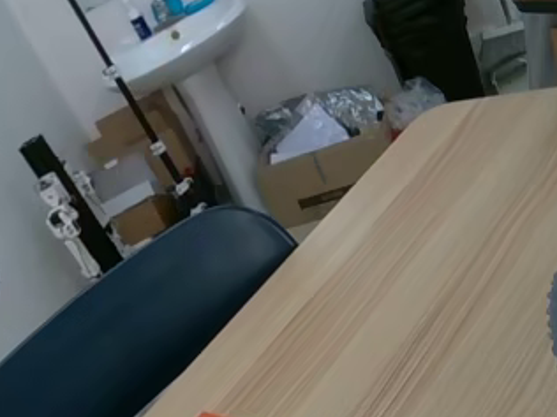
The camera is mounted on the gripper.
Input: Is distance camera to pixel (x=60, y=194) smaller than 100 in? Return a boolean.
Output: True
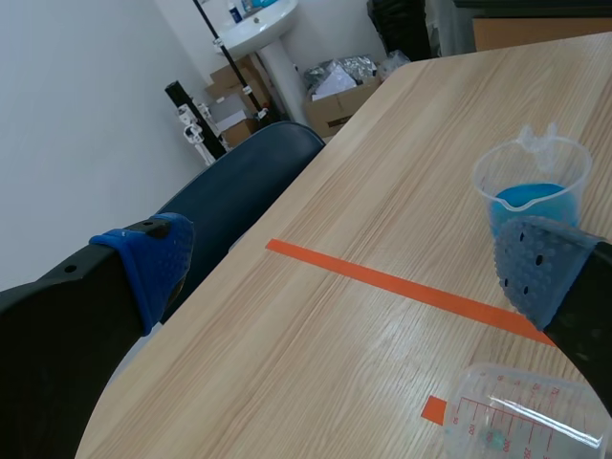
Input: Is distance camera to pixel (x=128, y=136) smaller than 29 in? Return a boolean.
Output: False
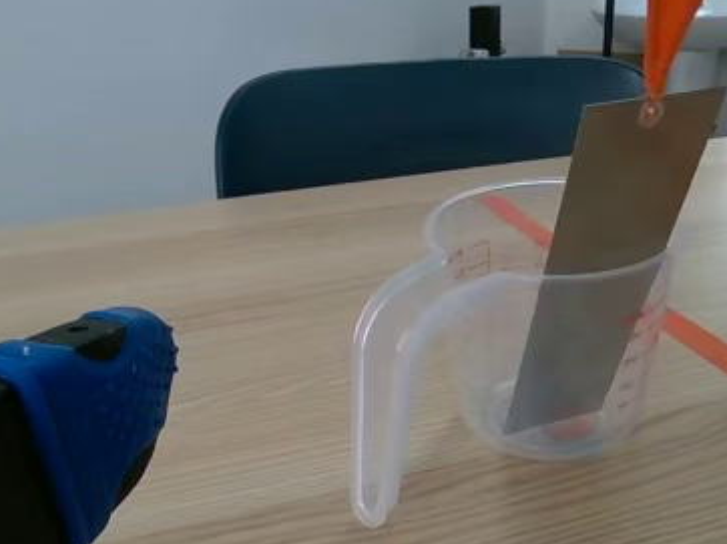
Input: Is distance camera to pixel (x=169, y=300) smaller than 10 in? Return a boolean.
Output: False
